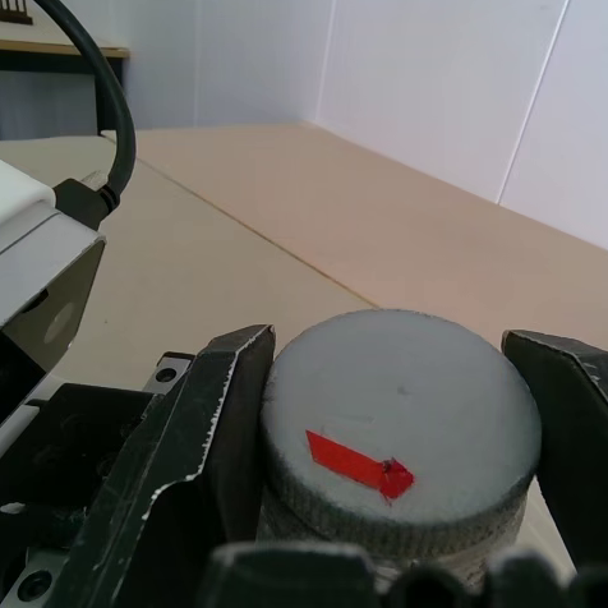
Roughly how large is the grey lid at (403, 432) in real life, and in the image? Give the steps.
Actual size ~ 4.3 cm
Endpoints: (265, 432), (539, 432)
Size in the image = 539 - 265 = 274 px
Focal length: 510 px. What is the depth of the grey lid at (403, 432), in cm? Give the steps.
Distance from the camera = focal length * actual size / size in the image = 510 * 4.3 / 274 = 8.0 cm
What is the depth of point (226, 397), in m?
0.068
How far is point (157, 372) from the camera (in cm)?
17.1
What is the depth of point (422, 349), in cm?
9.3
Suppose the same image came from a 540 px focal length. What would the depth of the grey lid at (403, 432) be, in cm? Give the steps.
Distance from the camera = focal length * actual size / size in the image = 540 * 4.3 / 274 = 8.5 cm
